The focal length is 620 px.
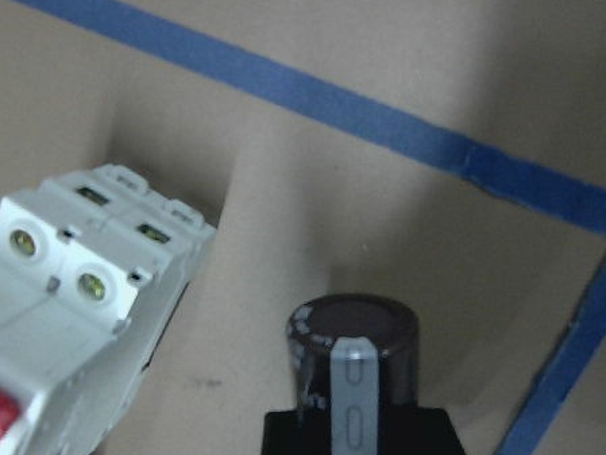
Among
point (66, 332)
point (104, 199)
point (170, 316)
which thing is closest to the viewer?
point (66, 332)

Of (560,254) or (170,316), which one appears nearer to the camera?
(560,254)

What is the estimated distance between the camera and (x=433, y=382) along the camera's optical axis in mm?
166

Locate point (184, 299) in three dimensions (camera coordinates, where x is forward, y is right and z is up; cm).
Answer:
(17.9, -3.4, -2.0)

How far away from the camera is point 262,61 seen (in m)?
0.152

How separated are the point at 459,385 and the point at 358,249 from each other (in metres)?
0.045

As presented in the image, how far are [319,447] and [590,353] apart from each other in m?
0.070

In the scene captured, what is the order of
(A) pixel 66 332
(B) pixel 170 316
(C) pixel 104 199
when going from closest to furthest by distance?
(A) pixel 66 332 → (C) pixel 104 199 → (B) pixel 170 316

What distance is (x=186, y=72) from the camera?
0.518 feet

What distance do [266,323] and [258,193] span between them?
1.47 inches

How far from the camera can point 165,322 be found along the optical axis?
0.172 meters

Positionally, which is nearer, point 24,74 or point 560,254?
point 560,254

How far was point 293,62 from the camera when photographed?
150 mm

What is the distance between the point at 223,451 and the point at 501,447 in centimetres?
8.2

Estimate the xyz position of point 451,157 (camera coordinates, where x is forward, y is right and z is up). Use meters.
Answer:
(0.147, 0.035, 0.017)

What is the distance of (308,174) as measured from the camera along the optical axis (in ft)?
0.517

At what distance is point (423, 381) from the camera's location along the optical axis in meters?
0.167

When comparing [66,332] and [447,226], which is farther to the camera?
[447,226]

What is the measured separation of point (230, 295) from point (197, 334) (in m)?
0.017

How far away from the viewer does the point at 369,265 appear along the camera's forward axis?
0.161 meters

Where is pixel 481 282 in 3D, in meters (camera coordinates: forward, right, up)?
(0.154, 0.044, -0.014)

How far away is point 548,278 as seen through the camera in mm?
149
